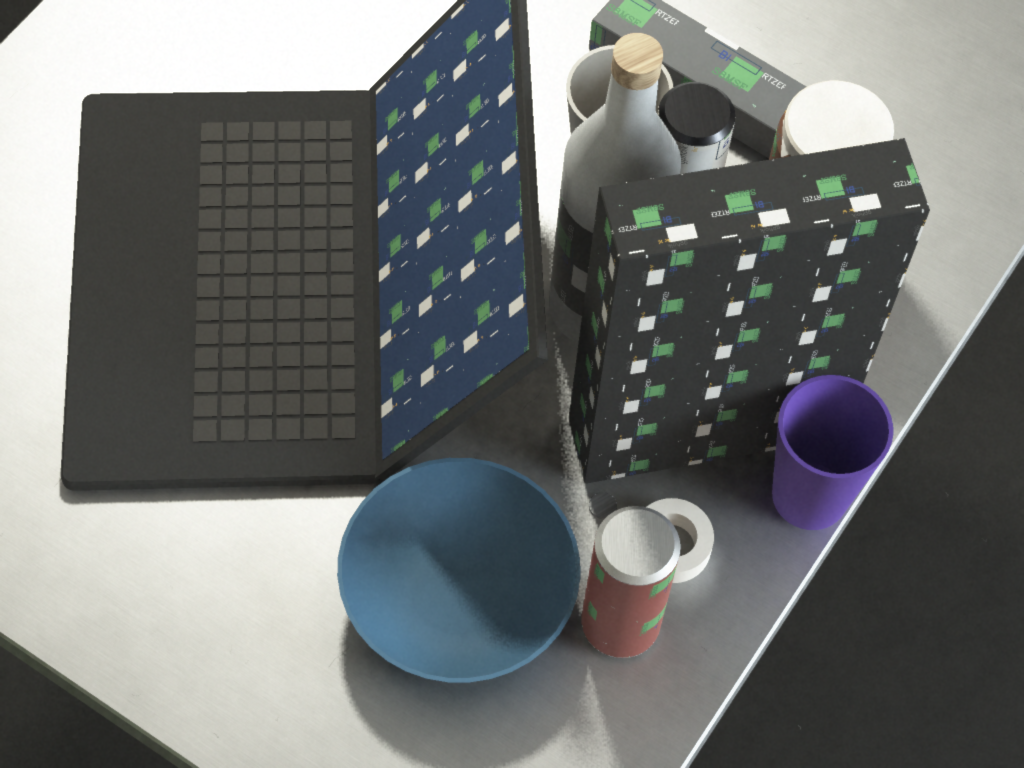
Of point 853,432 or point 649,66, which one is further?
point 853,432

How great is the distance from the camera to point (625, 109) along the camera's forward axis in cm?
134.6

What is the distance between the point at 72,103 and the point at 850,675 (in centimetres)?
106.5

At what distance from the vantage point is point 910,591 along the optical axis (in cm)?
233.3

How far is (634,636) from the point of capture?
1.421 meters

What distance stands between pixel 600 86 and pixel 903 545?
0.922 meters

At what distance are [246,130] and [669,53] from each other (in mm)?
320

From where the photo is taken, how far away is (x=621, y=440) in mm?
1467

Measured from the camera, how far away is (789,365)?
4.660 ft

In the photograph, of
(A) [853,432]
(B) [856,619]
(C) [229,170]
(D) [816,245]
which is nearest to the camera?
(D) [816,245]

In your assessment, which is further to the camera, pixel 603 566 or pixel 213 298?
pixel 213 298

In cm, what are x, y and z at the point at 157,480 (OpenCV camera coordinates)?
(-24.1, 6.6, 149.4)

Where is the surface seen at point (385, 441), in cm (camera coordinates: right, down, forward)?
(-8.6, 3.9, 150.0)

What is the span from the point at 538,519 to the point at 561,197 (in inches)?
8.51

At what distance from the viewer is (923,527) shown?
2.369m

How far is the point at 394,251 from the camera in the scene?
1553 mm

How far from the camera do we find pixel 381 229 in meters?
1.579
